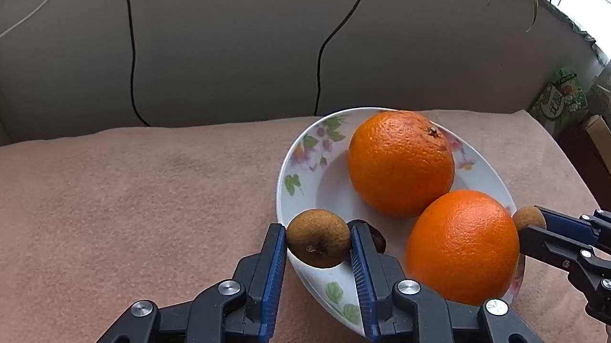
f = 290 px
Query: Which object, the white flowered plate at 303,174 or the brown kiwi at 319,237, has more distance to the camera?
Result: The white flowered plate.
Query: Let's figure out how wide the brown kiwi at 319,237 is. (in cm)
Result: 2.6 centimeters.
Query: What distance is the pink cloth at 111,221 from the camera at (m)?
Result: 0.146 meters.
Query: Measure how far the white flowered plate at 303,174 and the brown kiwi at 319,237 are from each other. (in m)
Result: 0.071 meters.
